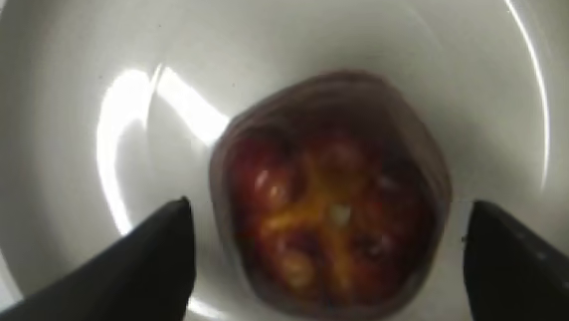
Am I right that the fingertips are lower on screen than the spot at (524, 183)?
Yes.
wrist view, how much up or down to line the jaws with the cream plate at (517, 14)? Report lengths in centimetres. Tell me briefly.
4.0 centimeters up in the wrist view.
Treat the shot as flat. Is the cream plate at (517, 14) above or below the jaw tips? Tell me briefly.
The cream plate at (517, 14) appears above the jaw tips in the shot.
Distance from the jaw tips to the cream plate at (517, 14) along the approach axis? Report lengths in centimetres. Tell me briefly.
8.9 centimeters ahead.
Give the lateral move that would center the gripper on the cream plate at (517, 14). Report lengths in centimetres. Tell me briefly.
7.3 centimeters to the right, more or less.
